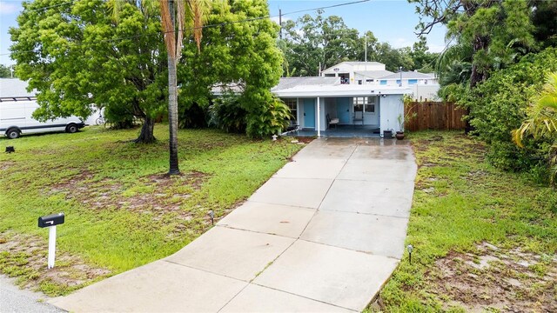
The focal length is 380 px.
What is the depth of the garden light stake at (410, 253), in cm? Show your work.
Endpoints: (410, 244), (410, 264)
Physical size ≈ 30.8 cm
Apparent size = 264 − 244 = 20 px
Depth = focal length × physical size / apparent size = 380 × 30.8 / 20 = 585.2 cm
